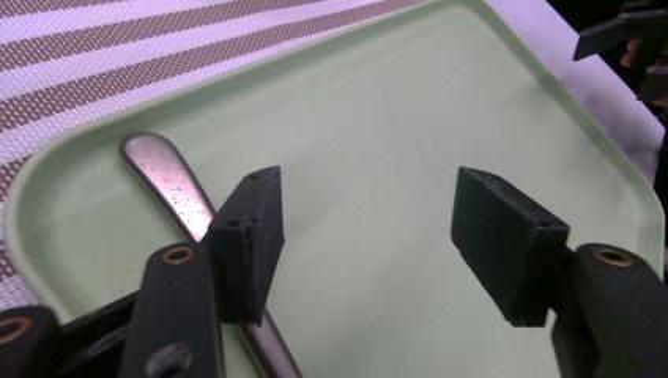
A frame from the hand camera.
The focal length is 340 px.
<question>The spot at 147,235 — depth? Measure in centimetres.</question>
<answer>11.7 centimetres from the camera.</answer>
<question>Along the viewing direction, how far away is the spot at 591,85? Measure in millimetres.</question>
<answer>It's 382 millimetres away.</answer>
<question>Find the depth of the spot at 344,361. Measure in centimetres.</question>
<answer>12.7 centimetres.</answer>
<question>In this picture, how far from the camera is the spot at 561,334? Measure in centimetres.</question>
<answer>Somewhere near 6.7 centimetres.</answer>
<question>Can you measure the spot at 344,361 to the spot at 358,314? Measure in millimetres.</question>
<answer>roughly 19 millimetres</answer>
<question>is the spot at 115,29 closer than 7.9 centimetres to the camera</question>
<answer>No.</answer>
